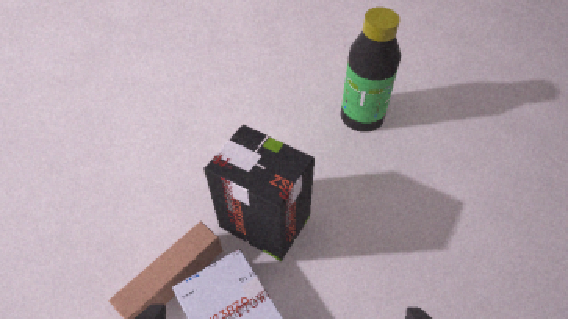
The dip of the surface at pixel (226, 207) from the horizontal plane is 90 deg.
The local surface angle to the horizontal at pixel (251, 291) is 0 deg.
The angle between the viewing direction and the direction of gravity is 36 deg.
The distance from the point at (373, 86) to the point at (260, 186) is 160 millimetres.
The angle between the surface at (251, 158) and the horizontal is 0 deg.
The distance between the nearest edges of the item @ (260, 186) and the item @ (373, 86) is 113 millimetres.
